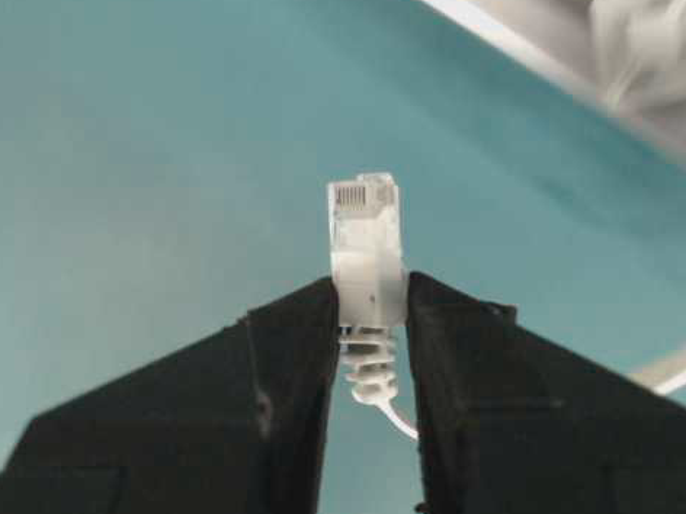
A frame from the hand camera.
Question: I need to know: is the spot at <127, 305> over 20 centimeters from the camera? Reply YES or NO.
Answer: YES.

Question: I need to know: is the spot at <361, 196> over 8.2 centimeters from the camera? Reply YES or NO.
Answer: YES.

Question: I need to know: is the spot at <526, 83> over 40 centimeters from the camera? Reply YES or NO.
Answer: NO.

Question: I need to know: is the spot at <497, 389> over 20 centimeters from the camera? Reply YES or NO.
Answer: NO.

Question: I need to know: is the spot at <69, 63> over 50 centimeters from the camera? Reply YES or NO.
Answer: NO.

